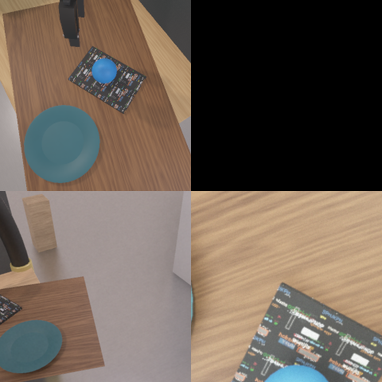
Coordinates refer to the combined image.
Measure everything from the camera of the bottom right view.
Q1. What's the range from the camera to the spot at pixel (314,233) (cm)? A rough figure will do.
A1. 26 centimeters

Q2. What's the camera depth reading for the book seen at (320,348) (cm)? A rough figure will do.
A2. 27 centimeters

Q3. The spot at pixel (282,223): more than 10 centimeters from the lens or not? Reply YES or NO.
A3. YES

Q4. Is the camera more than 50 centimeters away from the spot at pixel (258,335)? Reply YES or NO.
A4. NO

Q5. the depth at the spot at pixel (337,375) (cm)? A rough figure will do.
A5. 27 centimeters

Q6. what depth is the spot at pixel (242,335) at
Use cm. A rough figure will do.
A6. 29 centimeters

